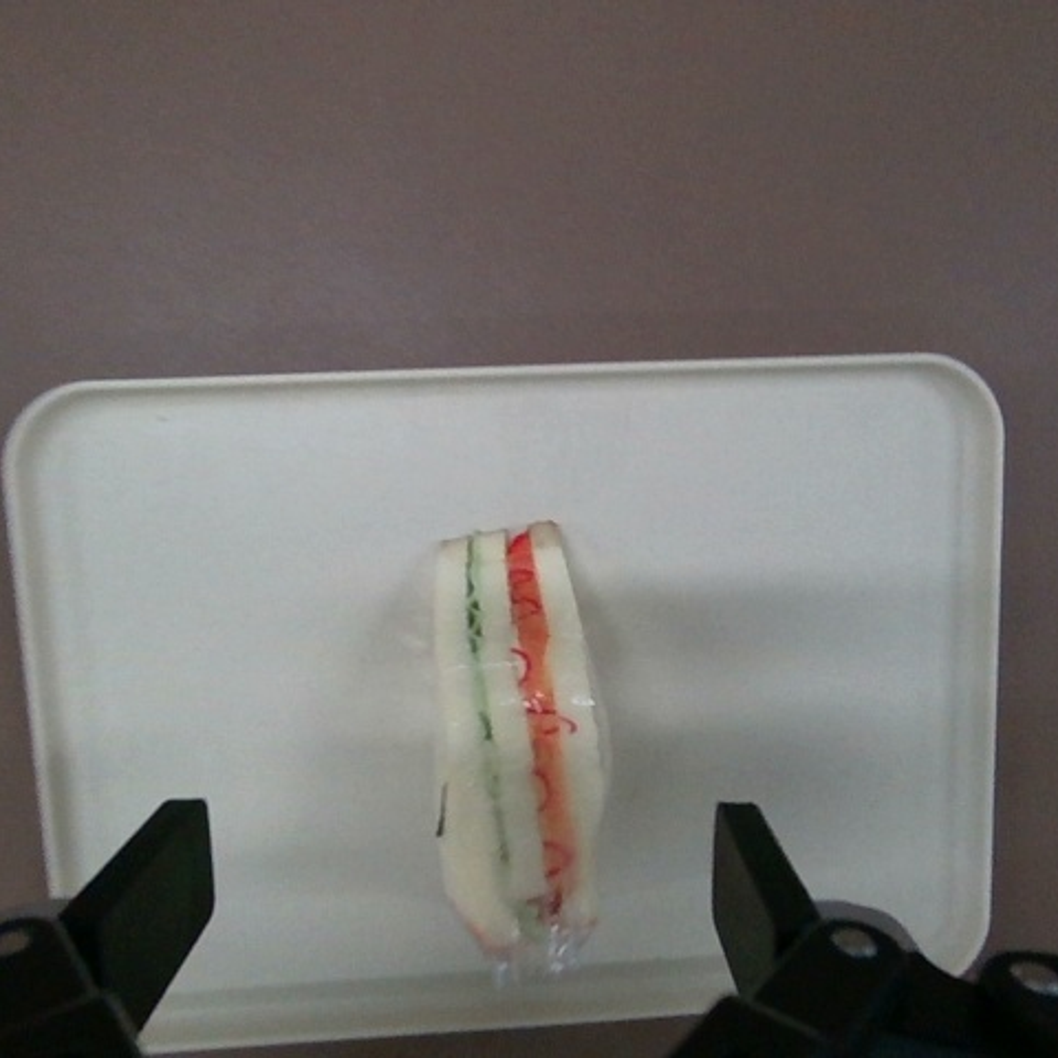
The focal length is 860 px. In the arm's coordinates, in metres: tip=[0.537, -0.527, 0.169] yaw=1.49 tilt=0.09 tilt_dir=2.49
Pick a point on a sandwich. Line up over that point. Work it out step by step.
Sandwich: pixel (516, 739)
Going straight down, the gripper lands at: (475, 673)
Error right in the image ≈ 0.012 m
Error up in the image ≈ -0.018 m
Image right, in the arm's axes = (cos(yaw), sin(yaw)) = (cos(1.49), sin(1.49)) = (0.081, 0.997)
Image up, in the arm's axes = (-sin(yaw), cos(yaw)) = (-0.997, 0.081)
Move = error right · image right + error up · image up = 0.012 · (0.081, 0.997) + (-0.018) · (-0.997, 0.081) = (0.019, 0.011) m
Goal = tip + move = (0.537, -0.527) + (0.019, 0.011) = (0.556, -0.516) m
Length of the move = √(0.019² + 0.011²) = 0.022 m
Lined up before moving (within 0.02 m)? 0.022 ≥ 0.02, so no
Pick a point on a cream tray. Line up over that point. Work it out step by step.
Cream tray: pixel (219, 574)
Going straight down, the gripper lands at: (475, 673)
Error right in the image ≈ -0.097 m
Error up in the image ≈ 0.027 m
Image right, in the arm's axes = (cos(yaw), sin(yaw)) = (cos(1.49), sin(1.49)) = (0.081, 0.997)
Image up, in the arm's axes = (-sin(yaw), cos(yaw)) = (-0.997, 0.081)
Move = error right · image right + error up · image up = -0.097 · (0.081, 0.997) + 0.027 · (-0.997, 0.081) = (-0.035, -0.095) m
Goal = tip + move = (0.537, -0.527) + (-0.035, -0.095) = (0.502, -0.622) m
Length of the move = √((-0.035)² + (-0.095)²) = 0.101 m
Lined up before moving (within 0.02 m)? 0.101 ≥ 0.02, so no
